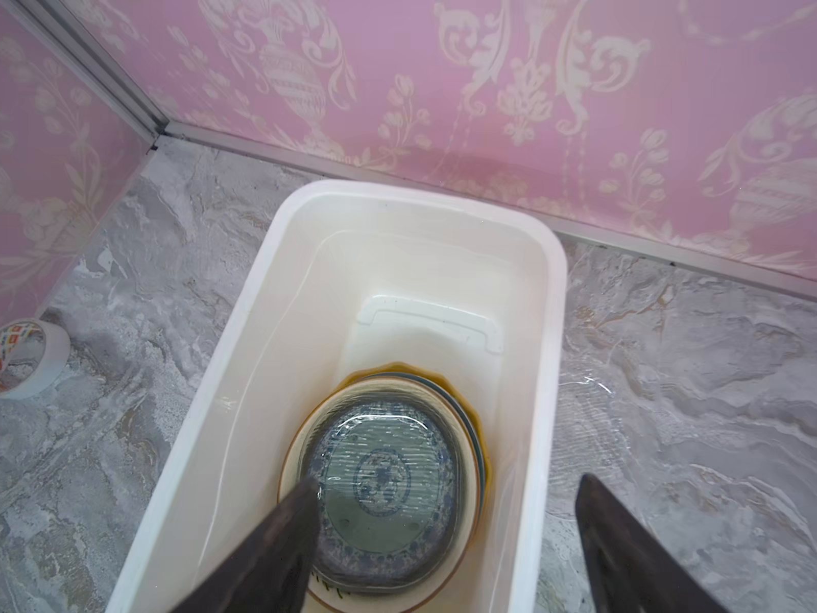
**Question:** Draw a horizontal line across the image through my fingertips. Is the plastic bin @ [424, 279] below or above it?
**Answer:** Above.

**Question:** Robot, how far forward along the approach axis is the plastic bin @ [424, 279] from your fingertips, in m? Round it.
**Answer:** 0.28 metres.

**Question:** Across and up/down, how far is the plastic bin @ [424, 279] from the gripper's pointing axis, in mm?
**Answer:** Left: 19 millimetres and down: 64 millimetres.

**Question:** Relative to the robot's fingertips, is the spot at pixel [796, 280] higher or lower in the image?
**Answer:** Higher.

